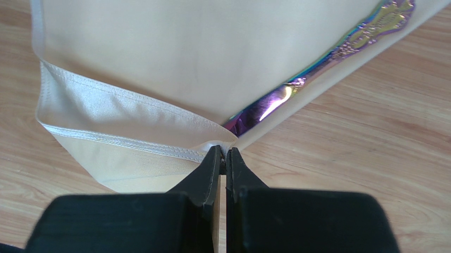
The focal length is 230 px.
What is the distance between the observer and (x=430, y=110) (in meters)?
0.19

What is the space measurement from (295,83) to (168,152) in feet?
0.42

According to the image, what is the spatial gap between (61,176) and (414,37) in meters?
0.36

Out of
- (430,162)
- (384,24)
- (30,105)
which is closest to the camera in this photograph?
(384,24)

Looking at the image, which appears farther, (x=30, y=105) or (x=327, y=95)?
(x=30, y=105)

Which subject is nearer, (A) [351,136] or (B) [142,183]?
(A) [351,136]

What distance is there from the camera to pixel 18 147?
239 millimetres

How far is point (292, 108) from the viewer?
0.668 ft

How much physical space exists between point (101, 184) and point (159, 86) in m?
0.12

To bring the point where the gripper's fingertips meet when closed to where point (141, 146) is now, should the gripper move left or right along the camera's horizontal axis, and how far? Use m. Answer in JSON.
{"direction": "left", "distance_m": 0.075}

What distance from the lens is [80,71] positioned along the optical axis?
0.694ft

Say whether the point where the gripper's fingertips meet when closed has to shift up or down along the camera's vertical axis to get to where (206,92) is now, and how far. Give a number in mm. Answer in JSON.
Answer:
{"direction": "up", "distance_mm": 47}

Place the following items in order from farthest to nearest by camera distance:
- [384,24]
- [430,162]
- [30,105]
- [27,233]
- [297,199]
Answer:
[27,233] > [30,105] > [430,162] > [384,24] > [297,199]

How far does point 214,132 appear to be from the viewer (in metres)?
0.21

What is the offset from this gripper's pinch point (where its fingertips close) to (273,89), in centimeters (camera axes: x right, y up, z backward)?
(4.5, 4.9, -5.1)

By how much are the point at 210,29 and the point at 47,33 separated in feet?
0.49

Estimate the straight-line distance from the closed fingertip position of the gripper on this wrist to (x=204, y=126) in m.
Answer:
0.06

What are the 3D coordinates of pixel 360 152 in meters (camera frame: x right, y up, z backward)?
(0.128, -0.025, -0.208)

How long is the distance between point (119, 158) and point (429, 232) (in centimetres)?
31.4

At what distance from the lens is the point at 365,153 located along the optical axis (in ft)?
0.68

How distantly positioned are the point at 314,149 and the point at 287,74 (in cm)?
7.3

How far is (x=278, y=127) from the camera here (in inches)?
8.24

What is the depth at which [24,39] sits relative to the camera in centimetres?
20.9

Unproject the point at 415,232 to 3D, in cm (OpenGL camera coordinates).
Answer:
(19.2, -10.6, -22.4)

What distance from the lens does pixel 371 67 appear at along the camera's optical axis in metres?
0.19

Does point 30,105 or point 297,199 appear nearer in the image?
point 297,199

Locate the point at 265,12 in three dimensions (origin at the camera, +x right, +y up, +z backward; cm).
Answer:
(3.6, 9.3, -18.5)
